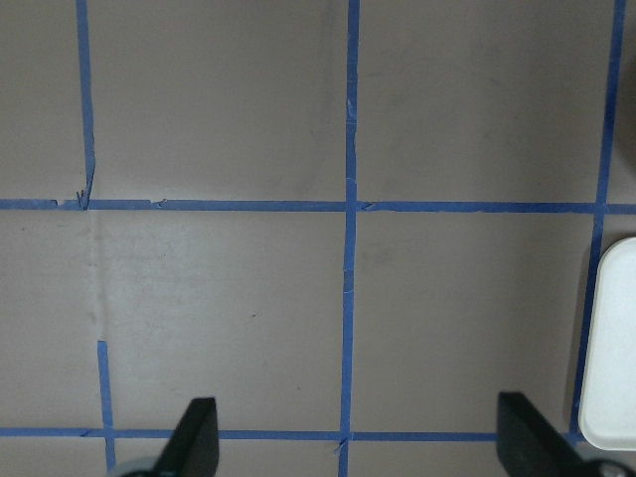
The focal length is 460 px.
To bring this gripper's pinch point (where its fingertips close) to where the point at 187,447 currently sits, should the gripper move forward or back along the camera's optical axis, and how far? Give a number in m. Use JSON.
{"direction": "back", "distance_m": 0.044}

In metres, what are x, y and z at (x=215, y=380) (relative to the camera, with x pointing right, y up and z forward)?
(-0.107, -0.144, 0.471)

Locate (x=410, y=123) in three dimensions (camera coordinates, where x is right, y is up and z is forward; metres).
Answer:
(0.084, 0.106, 0.426)

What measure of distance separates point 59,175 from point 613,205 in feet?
1.725

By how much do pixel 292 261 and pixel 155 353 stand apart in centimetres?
16.8

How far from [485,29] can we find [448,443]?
0.408 metres

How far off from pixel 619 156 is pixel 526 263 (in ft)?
0.428

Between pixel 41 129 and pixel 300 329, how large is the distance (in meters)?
0.308

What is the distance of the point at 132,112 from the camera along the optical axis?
42.4 centimetres

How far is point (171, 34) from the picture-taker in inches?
16.23

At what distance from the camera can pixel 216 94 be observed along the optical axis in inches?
16.60

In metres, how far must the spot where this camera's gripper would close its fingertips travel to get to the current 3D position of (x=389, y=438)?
0.361

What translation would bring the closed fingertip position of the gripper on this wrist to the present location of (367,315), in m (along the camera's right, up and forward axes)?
(0.035, -0.019, 0.298)

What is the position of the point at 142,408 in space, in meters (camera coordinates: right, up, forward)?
(-0.183, -0.176, 0.477)

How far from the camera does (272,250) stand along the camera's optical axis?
1.467ft

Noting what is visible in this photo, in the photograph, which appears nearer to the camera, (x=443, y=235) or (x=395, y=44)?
(x=395, y=44)

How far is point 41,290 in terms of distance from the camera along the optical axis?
454 mm

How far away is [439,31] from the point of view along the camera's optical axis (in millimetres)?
412

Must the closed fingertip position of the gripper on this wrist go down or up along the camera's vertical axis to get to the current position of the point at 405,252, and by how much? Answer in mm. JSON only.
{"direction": "up", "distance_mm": 44}

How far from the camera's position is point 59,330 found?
1.514 feet

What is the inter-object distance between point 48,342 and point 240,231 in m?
0.228

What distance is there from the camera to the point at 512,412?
0.133m

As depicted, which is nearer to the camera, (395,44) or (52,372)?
(395,44)

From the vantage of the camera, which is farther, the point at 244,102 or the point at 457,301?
the point at 457,301

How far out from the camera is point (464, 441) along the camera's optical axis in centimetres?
48.3
